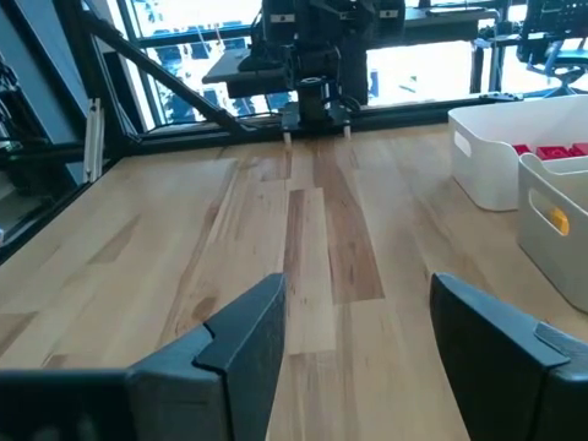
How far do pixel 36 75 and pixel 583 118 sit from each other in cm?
288.7

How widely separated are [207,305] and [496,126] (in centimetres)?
41.7

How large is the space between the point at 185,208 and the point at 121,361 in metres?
0.252

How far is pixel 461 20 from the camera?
1004mm

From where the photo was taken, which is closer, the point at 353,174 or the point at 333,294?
the point at 333,294

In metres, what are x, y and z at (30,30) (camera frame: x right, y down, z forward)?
(-1.521, -1.101, 2.401)

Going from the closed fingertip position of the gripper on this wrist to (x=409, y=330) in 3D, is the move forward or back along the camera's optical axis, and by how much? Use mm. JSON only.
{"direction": "forward", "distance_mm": 181}

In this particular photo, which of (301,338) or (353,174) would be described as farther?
(353,174)

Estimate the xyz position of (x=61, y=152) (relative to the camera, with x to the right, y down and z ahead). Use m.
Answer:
(-0.425, -0.125, 0.759)

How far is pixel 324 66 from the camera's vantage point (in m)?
0.656

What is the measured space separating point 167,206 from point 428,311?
1.217ft

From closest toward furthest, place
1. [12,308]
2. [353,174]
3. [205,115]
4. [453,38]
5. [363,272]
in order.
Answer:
[363,272]
[12,308]
[353,174]
[205,115]
[453,38]

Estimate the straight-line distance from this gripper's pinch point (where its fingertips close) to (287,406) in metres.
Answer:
0.174

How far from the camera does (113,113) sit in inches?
27.77

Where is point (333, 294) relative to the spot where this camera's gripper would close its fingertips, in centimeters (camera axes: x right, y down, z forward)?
(1.5, 4.4, 22.8)

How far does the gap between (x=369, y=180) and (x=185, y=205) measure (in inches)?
9.66

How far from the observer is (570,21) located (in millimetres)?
2207

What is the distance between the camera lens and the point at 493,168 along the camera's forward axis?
15.54 inches

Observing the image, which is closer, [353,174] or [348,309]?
[348,309]

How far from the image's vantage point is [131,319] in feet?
1.129

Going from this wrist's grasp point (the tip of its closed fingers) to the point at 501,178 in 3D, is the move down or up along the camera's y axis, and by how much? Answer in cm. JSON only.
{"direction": "up", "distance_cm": 6.3}

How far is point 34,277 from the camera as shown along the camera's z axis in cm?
42.5

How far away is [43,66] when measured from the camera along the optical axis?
2532 mm

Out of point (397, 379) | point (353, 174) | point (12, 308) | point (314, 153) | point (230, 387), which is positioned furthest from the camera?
point (314, 153)

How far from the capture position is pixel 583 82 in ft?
11.235

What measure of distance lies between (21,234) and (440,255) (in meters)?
0.496

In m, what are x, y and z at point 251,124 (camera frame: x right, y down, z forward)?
(-0.078, -0.180, 0.753)
